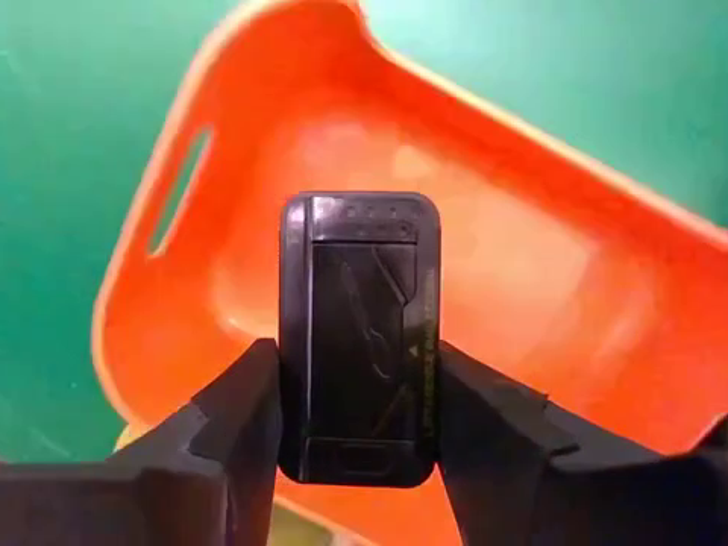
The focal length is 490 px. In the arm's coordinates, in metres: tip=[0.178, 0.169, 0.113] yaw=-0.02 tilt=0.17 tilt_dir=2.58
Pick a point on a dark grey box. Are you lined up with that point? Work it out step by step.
Dark grey box: pixel (360, 334)
Spot straight below the gripper: (351, 358)
Error right in the image ≈ 0.002 m
Error up in the image ≈ 0.012 m
Image right, in the arm's axes = (cos(yaw), sin(yaw)) = (cos(-0.02), sin(-0.02)) = (1.000, -0.020)
Image up, in the arm's axes = (-sin(yaw), cos(yaw)) = (0.020, 1.000)
Move = error right × image right + error up × image up = 0.002 × (1.000, -0.020) + 0.012 × (0.020, 1.000) = (0.002, 0.012) m
Goal = tip + move = (0.178, 0.169) + (0.002, 0.012) = (0.180, 0.181) m
Distance to move = √(0.002² + 0.012²) = 0.012 m
Lined up (within 0.02 m)? 0.012 < 0.02, so yes
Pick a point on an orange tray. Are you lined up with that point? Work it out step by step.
Orange tray: pixel (527, 241)
Spot straight below the gripper: (351, 358)
Error right in the image ≈ 0.067 m
Error up in the image ≈ 0.005 m
Image right, in the arm's axes = (cos(yaw), sin(yaw)) = (cos(-0.02), sin(-0.02)) = (1.000, -0.020)
Image up, in the arm's axes = (-sin(yaw), cos(yaw)) = (0.020, 1.000)
Move = error right × image right + error up × image up = 0.067 × (1.000, -0.020) + 0.005 × (0.020, 1.000) = (0.067, 0.004) m
Goal = tip + move = (0.178, 0.169) + (0.067, 0.004) = (0.245, 0.173) m
Distance to move = √(0.067² + 0.004²) = 0.067 m
Lined up (within 0.02 m)? 0.067 ≥ 0.02, so no
